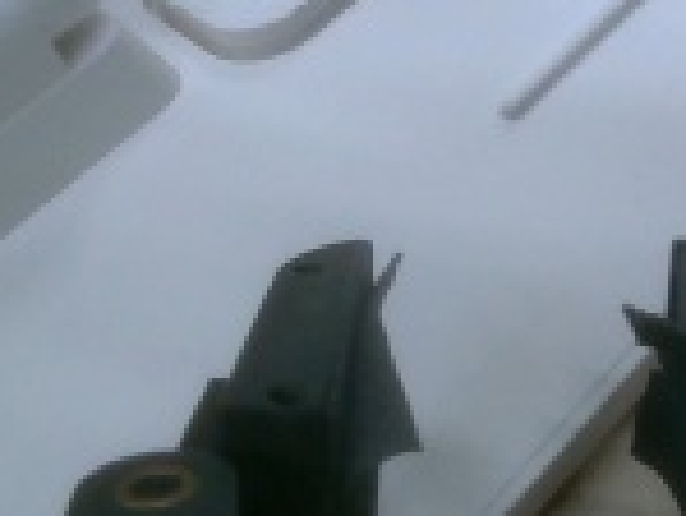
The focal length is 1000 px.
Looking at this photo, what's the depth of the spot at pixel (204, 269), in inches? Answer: About 5.6 inches.
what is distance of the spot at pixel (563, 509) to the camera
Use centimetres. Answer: About 12.4 centimetres.
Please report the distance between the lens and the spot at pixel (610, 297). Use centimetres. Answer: About 12.5 centimetres.
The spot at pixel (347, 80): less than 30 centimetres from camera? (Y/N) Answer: Y.
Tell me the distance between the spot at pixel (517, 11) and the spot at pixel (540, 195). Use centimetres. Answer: About 3.7 centimetres.
